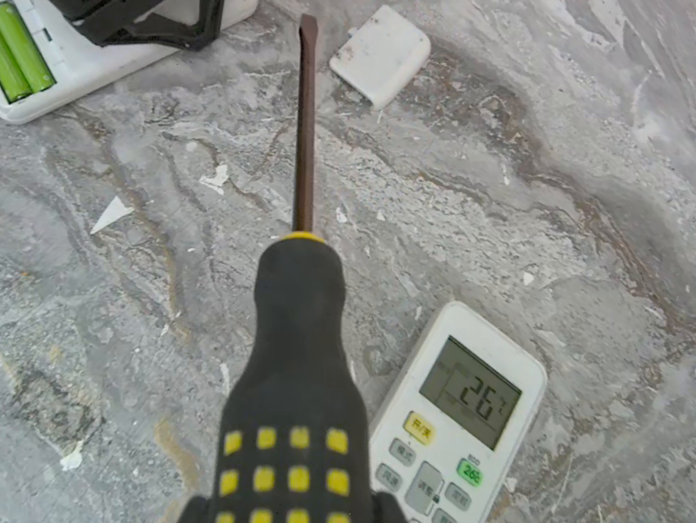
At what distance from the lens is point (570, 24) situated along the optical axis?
317 mm

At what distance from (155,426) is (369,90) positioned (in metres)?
0.173

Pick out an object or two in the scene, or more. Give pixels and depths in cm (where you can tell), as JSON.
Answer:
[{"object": "lit display", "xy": [472, 391], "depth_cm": 24.5}, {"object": "black-and-yellow screwdriver", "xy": [296, 410], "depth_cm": 8.0}, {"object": "white remote control", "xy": [83, 61]}, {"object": "loose white battery cover", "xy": [379, 55], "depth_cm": 27.5}]

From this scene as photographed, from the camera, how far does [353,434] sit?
0.082 metres

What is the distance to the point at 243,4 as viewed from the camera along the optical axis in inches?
10.10

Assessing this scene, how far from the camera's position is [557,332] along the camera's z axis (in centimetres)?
27.7

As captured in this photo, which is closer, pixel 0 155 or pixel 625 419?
pixel 0 155

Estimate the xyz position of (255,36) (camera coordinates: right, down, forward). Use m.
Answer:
(-0.048, -0.107, 0.266)

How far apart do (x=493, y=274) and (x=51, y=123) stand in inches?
8.49

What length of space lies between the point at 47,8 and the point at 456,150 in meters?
0.202

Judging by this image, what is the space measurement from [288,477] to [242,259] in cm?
17.5

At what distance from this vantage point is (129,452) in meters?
0.218

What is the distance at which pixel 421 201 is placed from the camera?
0.272 meters

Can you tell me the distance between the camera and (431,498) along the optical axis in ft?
0.751

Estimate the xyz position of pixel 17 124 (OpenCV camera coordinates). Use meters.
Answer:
(-0.146, -0.057, 0.223)

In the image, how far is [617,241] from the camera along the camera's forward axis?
29.6cm

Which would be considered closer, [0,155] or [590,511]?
[0,155]

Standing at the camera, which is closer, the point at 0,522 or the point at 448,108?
the point at 0,522
